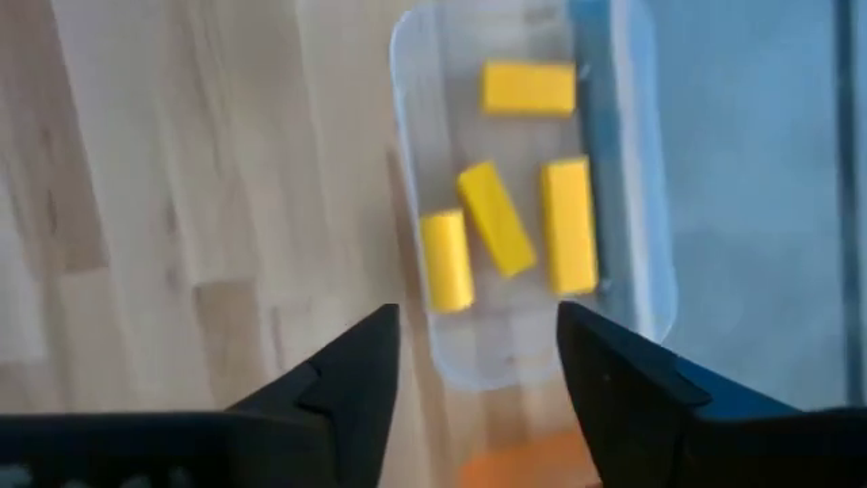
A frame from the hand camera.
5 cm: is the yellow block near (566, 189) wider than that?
no
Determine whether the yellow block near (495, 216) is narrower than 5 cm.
yes
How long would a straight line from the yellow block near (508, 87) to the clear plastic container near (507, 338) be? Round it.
17 cm
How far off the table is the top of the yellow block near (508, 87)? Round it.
2 cm
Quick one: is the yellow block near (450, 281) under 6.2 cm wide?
yes
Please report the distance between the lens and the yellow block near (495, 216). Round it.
29 cm
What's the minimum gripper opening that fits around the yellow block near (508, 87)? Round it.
3 cm
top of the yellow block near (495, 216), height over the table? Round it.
2 cm
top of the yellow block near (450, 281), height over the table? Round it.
3 cm
